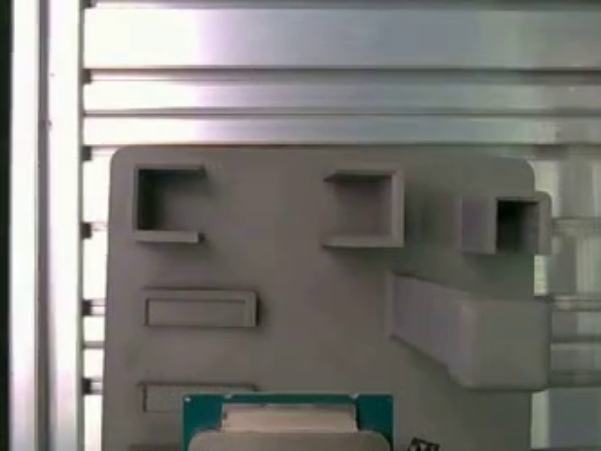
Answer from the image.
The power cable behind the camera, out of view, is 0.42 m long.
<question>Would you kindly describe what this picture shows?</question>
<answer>A grey plastic plate with several raised holders rests on a ridged, silvery metal surface, with a teal-edged object with a pale top at the bottom of the view.</answer>
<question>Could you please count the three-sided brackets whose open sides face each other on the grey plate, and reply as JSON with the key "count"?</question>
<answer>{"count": 2}</answer>
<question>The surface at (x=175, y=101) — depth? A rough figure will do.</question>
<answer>approximately 368 millimeters</answer>
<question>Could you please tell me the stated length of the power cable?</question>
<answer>0.42 m</answer>
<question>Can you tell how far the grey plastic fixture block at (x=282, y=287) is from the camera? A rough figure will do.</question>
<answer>approximately 365 millimeters</answer>
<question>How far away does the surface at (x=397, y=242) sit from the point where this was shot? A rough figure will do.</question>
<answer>approximately 330 millimeters</answer>
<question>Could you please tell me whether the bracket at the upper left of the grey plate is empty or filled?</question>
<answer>It is empty.</answer>
